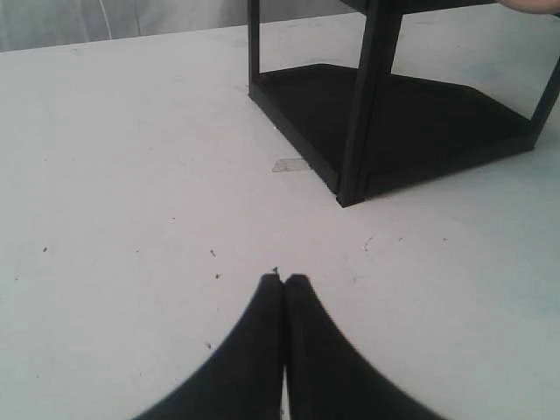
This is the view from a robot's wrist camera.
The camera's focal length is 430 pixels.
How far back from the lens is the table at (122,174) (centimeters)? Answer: approximately 44.4 cm
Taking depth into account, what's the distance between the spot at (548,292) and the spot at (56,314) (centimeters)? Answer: approximately 36.1 cm
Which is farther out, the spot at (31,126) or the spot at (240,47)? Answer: the spot at (240,47)
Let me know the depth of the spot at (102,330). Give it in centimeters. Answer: approximately 29.3 cm
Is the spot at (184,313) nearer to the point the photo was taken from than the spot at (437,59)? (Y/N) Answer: Y
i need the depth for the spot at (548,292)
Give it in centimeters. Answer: approximately 33.1 cm
